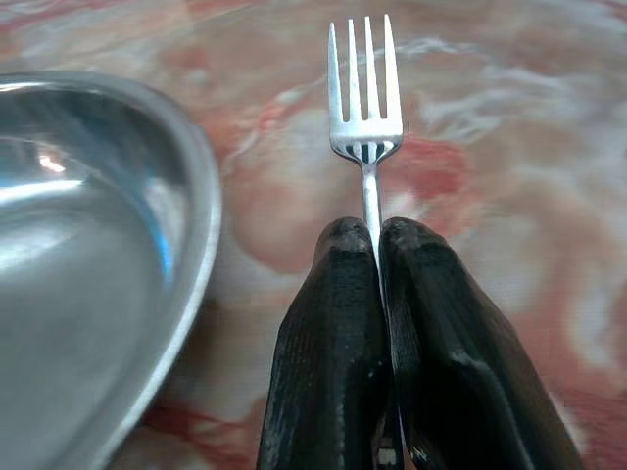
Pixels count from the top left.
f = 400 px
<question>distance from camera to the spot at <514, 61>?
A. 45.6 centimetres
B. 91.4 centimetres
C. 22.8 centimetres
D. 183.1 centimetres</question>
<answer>C. 22.8 centimetres</answer>
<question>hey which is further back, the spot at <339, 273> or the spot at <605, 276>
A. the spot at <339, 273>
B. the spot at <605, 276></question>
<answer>B. the spot at <605, 276></answer>
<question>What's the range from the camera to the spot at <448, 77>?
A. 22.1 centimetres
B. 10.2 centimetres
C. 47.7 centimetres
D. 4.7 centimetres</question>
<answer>A. 22.1 centimetres</answer>
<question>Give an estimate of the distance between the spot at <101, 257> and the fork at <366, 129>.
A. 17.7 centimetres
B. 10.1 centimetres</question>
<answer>B. 10.1 centimetres</answer>
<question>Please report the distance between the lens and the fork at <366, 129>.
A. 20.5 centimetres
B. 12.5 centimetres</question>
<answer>B. 12.5 centimetres</answer>
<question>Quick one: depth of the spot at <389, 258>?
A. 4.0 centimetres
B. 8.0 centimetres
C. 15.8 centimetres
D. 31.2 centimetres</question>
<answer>B. 8.0 centimetres</answer>
